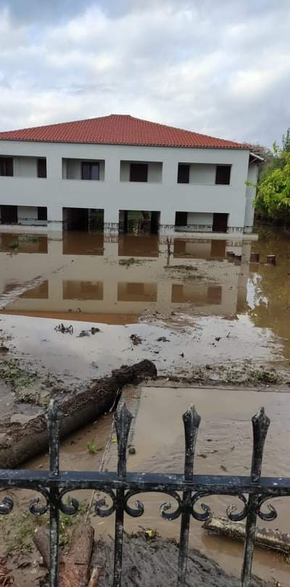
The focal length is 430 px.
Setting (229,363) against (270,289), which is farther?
(270,289)

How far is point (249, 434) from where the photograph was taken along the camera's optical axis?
498 centimetres

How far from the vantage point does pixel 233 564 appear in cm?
310

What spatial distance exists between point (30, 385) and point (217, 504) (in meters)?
3.38

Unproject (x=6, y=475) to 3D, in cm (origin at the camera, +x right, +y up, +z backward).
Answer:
(-60, -79, -189)

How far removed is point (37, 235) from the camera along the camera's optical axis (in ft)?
87.6

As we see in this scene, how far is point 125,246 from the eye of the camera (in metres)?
24.3

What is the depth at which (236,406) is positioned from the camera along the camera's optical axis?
223 inches

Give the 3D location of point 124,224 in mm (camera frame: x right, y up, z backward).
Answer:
(-1558, 5222, -32531)

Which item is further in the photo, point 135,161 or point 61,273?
point 135,161

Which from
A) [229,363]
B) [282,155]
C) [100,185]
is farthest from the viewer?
[100,185]

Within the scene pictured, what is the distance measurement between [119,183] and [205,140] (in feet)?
22.4

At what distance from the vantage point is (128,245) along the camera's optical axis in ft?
80.8

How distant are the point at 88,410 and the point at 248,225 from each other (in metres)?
28.4

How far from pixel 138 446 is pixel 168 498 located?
0.86 meters

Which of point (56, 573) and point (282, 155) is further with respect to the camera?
point (282, 155)

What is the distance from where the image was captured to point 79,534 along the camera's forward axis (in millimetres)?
3203

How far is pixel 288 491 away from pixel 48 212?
1140 inches

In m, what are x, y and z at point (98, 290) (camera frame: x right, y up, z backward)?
(-1.41, 0.10, -13.16)

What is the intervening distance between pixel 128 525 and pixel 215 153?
1101 inches

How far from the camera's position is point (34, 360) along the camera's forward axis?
728cm

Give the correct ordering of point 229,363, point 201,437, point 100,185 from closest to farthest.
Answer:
point 201,437 < point 229,363 < point 100,185

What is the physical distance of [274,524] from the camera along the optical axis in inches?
139
